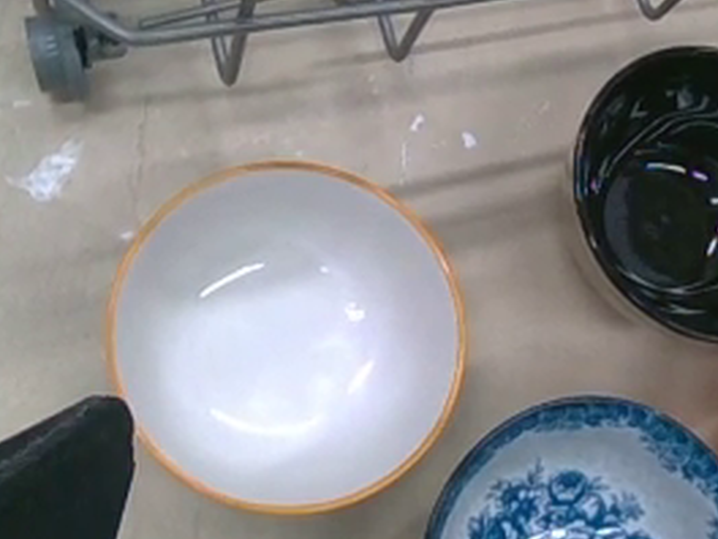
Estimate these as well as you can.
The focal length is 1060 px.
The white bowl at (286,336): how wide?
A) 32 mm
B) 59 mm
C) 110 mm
C) 110 mm
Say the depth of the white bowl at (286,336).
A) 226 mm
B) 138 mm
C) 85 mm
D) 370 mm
D) 370 mm
